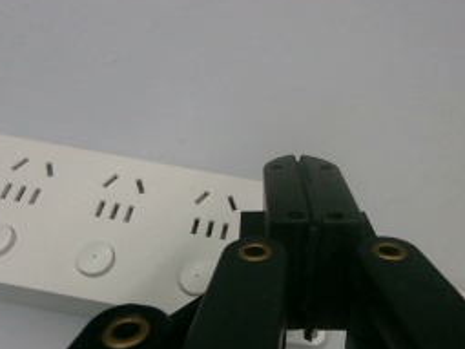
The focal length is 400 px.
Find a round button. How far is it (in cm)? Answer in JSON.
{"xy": [97, 254], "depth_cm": 16.1}
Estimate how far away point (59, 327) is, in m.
0.176
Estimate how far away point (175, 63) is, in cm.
26.1
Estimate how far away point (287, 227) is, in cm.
8.5
